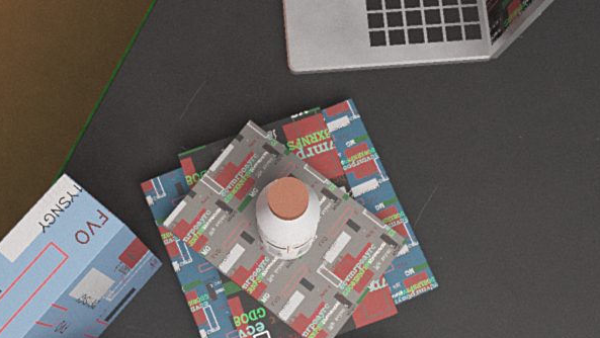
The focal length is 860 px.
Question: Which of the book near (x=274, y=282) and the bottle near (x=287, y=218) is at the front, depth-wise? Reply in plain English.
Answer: Going with the bottle.

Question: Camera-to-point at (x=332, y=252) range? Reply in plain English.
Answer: Estimated at 760 millimeters.

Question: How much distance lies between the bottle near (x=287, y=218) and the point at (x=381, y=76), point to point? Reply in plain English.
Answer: About 282 millimeters, straight-line.

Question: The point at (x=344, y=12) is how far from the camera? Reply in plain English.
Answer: 862 millimeters or so.

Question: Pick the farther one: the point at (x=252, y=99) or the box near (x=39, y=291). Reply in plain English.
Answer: It's the point at (x=252, y=99).

